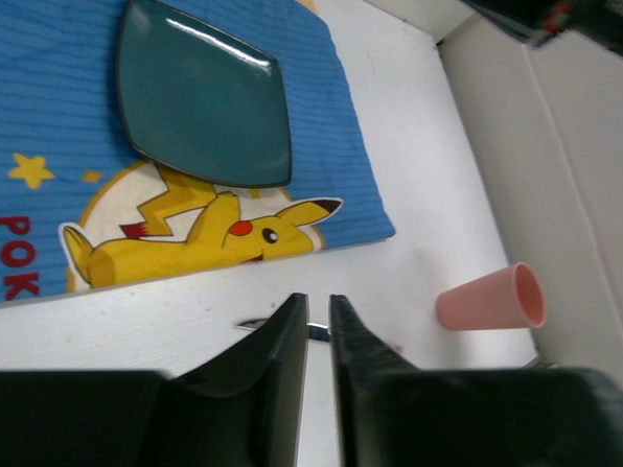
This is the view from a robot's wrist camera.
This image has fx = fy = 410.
Query: Which way should the gripper drift, left or right, to bump into the blue cloth placemat near (74,192)?
Result: Left.
Query: Does moving the blue cloth placemat near (74,192) to the image centre require increasing its x-coordinate?
Result: Yes.
